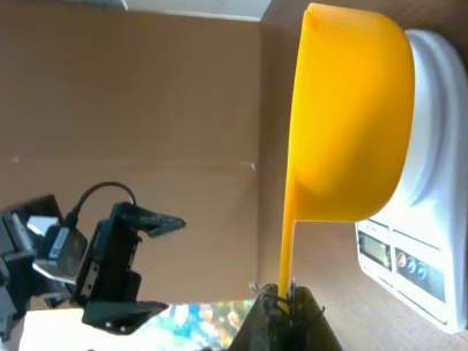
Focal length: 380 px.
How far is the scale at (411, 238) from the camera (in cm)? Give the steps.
True size ≈ 21.7 cm
Edge pixels: (411, 307), (418, 30)
Size in the image = √((418 − 411)² + (307 − 30)²) = 277 px
Depth = focal length × true size / size in the image = 380 × 21.7 / 277 = 29.8 cm
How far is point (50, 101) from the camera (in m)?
0.982
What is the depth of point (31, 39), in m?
0.964
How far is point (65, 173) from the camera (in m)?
1.002
